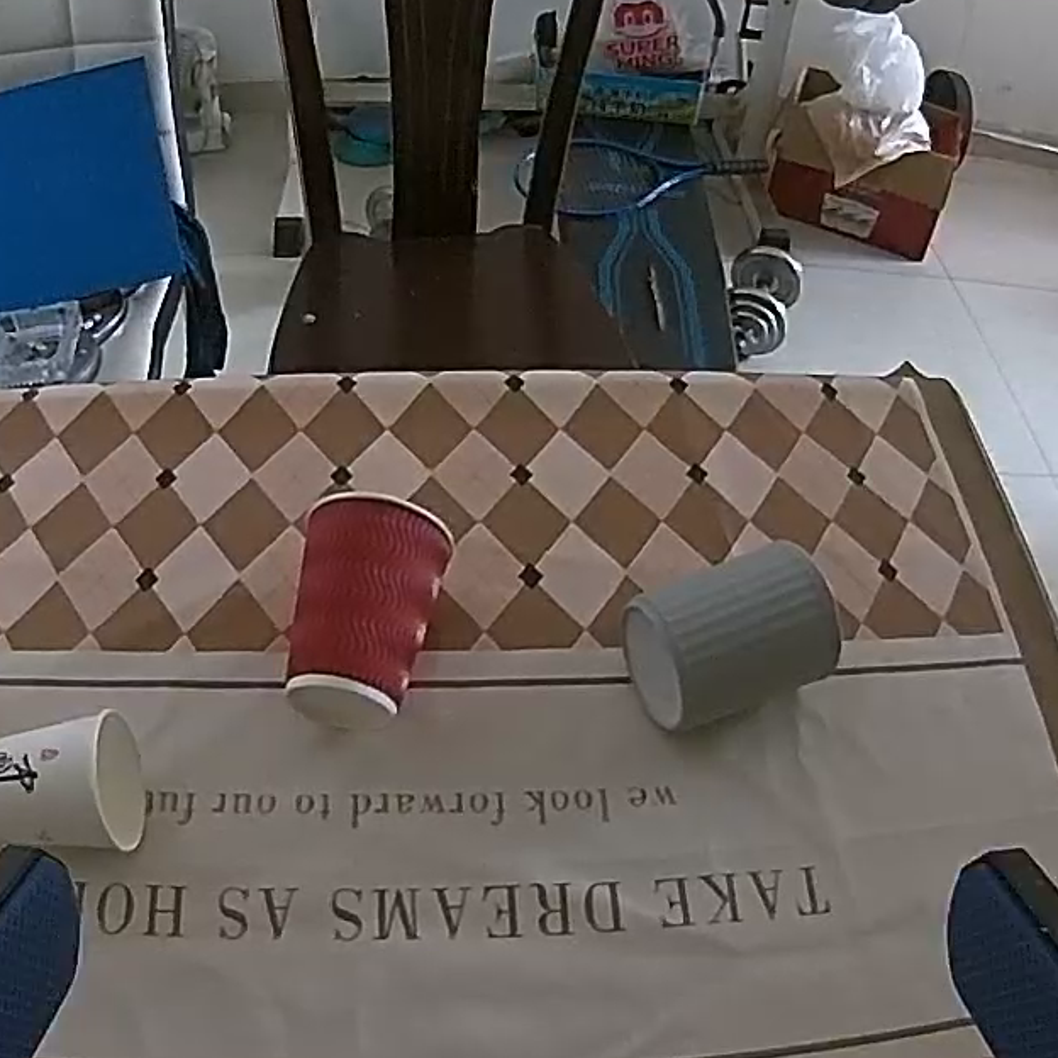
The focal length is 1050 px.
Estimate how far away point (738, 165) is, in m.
2.171
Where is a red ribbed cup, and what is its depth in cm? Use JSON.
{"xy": [361, 604], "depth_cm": 55.9}
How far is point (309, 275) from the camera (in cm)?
138.6
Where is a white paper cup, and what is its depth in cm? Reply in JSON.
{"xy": [51, 780], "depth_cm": 48.8}
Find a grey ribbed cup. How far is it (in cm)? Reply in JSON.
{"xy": [729, 658], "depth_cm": 55.3}
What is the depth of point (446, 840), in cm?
55.4
